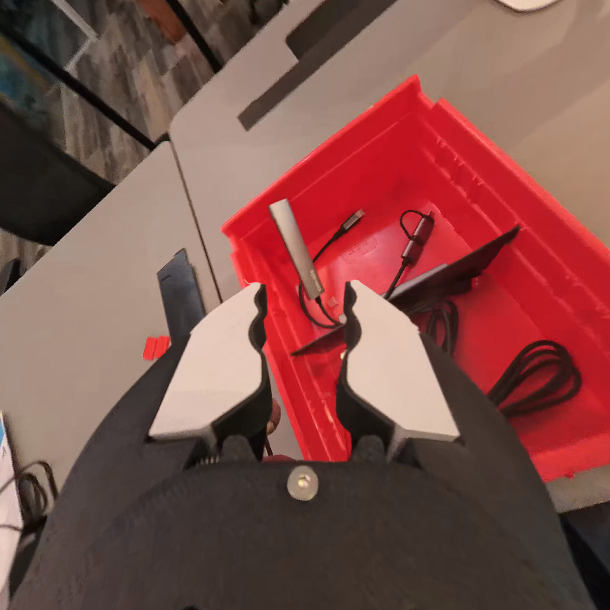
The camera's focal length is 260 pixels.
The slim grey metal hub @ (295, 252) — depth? 25.9 cm from the camera.
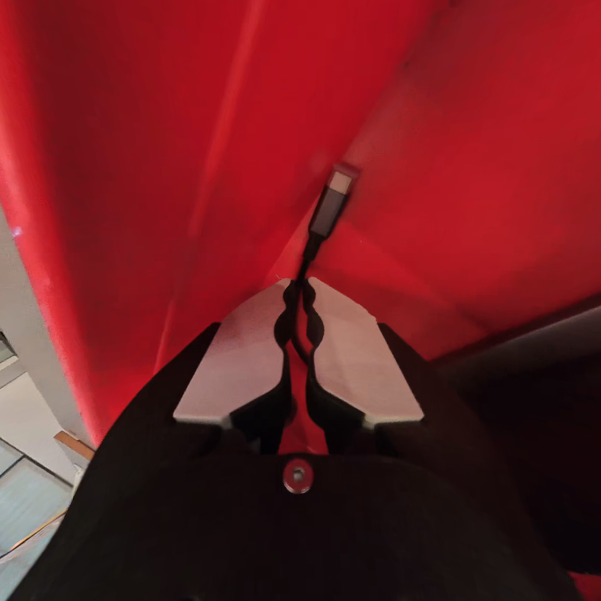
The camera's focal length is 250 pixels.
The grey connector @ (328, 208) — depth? 11.2 cm from the camera.
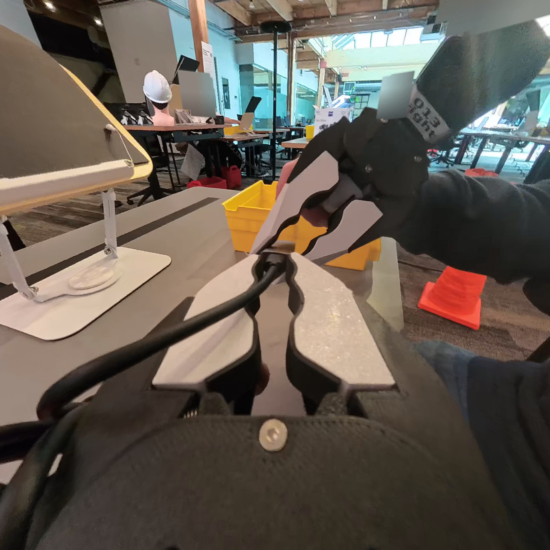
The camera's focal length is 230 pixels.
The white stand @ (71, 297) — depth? 35.7 cm from the camera.
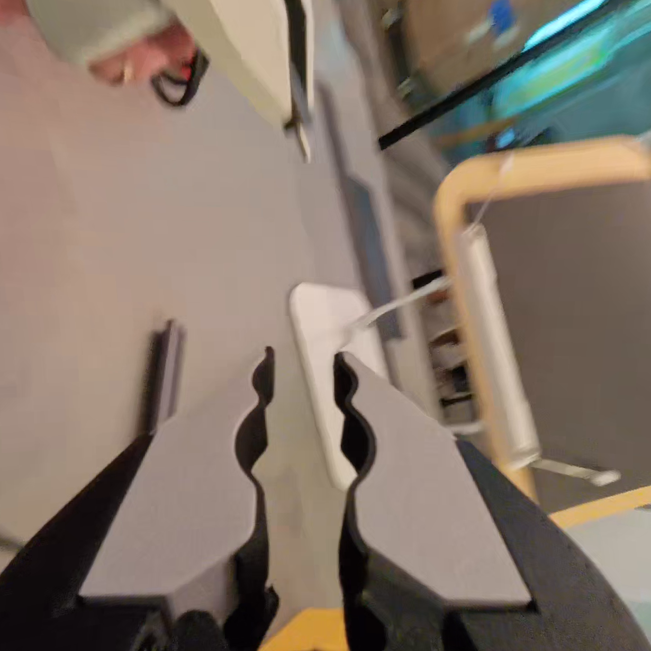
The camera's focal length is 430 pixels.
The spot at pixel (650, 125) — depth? 471.7 cm from the camera.
